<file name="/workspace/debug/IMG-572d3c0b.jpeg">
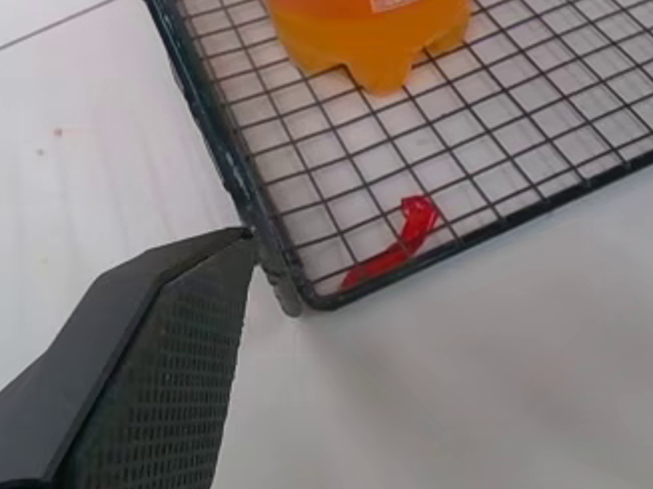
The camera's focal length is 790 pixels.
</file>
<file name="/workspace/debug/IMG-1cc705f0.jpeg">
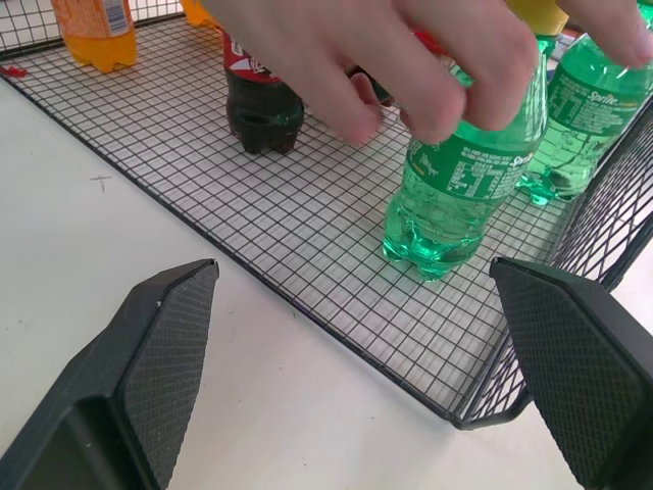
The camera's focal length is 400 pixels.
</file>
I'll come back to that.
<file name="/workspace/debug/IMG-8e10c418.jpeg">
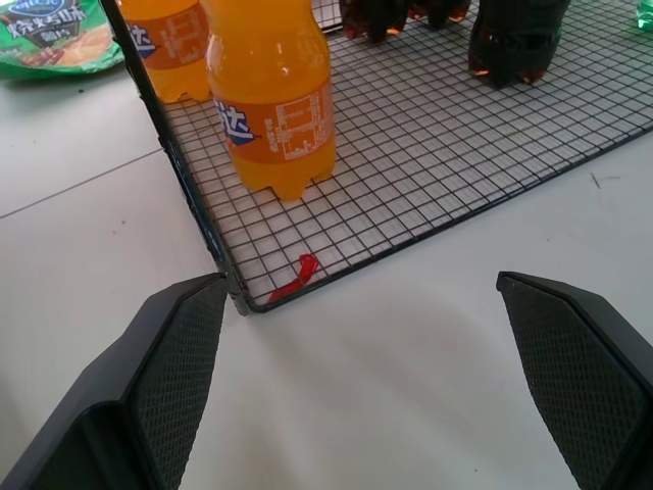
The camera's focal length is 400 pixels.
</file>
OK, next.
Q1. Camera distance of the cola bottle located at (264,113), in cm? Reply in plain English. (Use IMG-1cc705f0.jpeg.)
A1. That's 29.4 cm.

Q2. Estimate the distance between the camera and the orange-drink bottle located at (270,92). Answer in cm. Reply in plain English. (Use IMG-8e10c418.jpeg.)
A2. Close to 18.9 cm.

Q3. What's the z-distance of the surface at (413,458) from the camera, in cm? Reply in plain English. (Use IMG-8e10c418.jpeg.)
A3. Depth: 14.3 cm.

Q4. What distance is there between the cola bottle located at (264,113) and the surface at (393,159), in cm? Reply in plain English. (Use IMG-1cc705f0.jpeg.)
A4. Just about 12.4 cm.

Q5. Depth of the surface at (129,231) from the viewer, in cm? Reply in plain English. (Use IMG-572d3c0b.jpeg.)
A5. Roughly 22.7 cm.

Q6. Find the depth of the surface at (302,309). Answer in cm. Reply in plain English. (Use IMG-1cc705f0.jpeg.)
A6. I'd say 24.0 cm.

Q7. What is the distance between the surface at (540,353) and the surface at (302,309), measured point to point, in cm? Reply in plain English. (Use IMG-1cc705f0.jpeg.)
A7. Straight line: 16.9 cm.

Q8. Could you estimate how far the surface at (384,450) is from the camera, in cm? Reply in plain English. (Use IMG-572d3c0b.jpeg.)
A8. Approximately 17.1 cm.

